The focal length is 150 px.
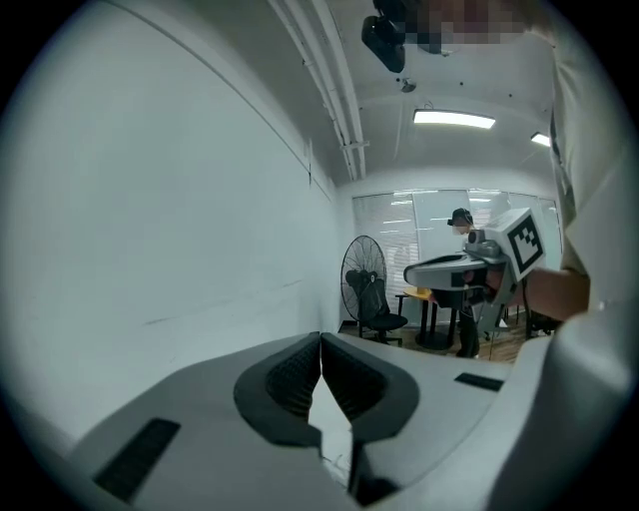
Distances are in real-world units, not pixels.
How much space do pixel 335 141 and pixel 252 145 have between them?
8.442 feet

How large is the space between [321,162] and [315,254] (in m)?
1.608

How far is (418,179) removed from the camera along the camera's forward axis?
2380 millimetres

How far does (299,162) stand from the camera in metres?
1.330

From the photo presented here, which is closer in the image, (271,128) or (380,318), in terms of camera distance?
(271,128)

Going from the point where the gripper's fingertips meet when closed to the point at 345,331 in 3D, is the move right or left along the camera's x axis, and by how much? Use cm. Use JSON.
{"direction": "right", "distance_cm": 46.4}

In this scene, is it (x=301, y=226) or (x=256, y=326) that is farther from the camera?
(x=301, y=226)

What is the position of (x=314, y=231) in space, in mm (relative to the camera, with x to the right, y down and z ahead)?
(-53, -282, 1600)

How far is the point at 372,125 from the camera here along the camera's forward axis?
2224 millimetres

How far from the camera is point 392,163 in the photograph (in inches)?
99.76

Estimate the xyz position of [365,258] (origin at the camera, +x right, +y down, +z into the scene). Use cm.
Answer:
(45.3, 1.8, 141.2)

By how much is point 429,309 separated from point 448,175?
8.502 ft

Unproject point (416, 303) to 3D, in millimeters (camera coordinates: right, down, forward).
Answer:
(1754, 839, 2357)

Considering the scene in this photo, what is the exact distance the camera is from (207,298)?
0.480 meters

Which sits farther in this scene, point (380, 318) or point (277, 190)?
point (380, 318)

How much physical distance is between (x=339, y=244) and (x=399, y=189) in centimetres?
157.5

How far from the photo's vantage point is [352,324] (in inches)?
106.37

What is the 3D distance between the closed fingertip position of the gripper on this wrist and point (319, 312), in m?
1.569

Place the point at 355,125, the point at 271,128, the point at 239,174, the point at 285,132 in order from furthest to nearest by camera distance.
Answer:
the point at 355,125
the point at 285,132
the point at 271,128
the point at 239,174

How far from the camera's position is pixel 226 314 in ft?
1.804

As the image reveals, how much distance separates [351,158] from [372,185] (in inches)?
31.54

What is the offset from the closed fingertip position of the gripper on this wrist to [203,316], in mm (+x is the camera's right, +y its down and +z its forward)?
(-433, 167, 343)

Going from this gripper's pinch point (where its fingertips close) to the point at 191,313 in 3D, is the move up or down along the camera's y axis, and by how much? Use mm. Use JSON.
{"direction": "down", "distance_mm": 144}

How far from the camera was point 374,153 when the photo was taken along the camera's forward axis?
2.642m

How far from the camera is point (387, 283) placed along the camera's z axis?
102.47 inches

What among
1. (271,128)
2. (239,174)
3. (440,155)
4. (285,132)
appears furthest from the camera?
(440,155)

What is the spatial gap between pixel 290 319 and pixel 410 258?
7.867ft
